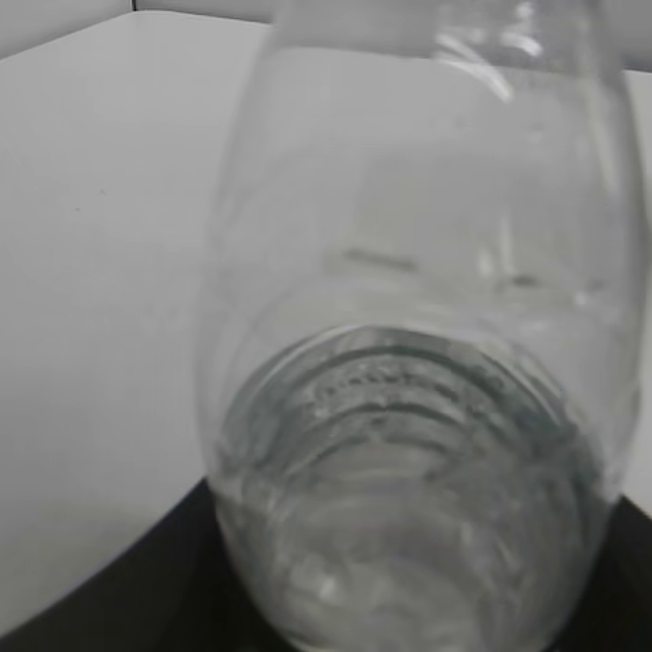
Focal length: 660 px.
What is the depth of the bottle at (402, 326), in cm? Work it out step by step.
Real span ≈ 17.5 cm
Edges: (198, 326), (641, 326)
Span in pixels = 641 - 198 = 443 px
Depth = focal length × real span / span in pixels = 660 × 17.5 / 443 = 26.1 cm
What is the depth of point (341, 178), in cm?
34.3
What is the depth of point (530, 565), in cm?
10.2
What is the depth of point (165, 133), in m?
0.372
